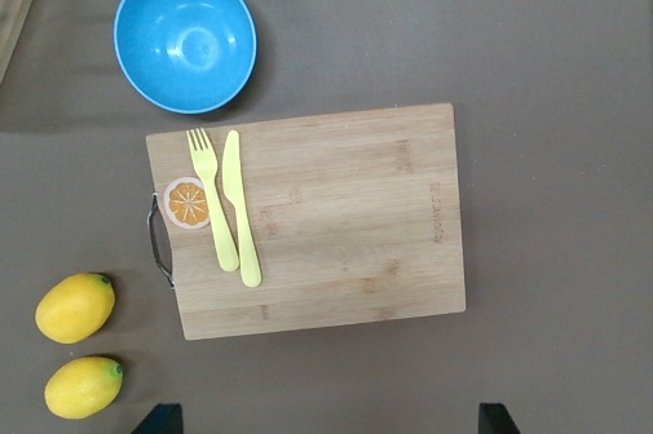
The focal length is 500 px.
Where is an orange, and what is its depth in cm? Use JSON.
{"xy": [185, 203], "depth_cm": 54.1}
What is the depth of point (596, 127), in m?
0.552
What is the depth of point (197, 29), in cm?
50.9
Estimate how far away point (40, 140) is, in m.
0.539
